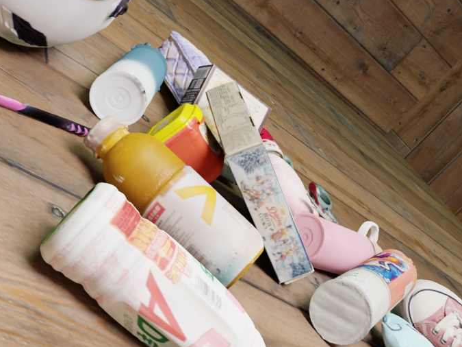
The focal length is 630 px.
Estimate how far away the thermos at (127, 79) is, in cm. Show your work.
Edges: (149, 43), (100, 119)
Physical size parallel to the image plane: about 11.3 cm
Size in pixels = sqrt((149 - 100)^2 + (119 - 43)^2) = 90 px
Depth = focal length * physical size / size in pixels = 630 * 11.3 / 90 = 79.1 cm
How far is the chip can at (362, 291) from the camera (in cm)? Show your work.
Edges: (319, 335), (402, 252)
Physical size parallel to the image plane: about 14.1 cm
Size in pixels = sqrt((402 - 319)^2 + (335 - 252)^2) = 117 px
Depth = focal length * physical size / size in pixels = 630 * 14.1 / 117 = 75.9 cm
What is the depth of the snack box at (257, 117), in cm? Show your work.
Edges: (193, 75), (261, 129)
Physical size parallel to the image plane: about 11.9 cm
Size in pixels = sqrt((261 - 193)^2 + (129 - 75)^2) = 87 px
Depth = focal length * physical size / size in pixels = 630 * 11.9 / 87 = 86.2 cm
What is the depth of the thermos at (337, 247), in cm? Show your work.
Edges: (301, 239), (380, 249)
Physical size parallel to the image plane: about 10.9 cm
Size in pixels = sqrt((380 - 301)^2 + (249 - 239)^2) = 80 px
Depth = focal length * physical size / size in pixels = 630 * 10.9 / 80 = 85.8 cm
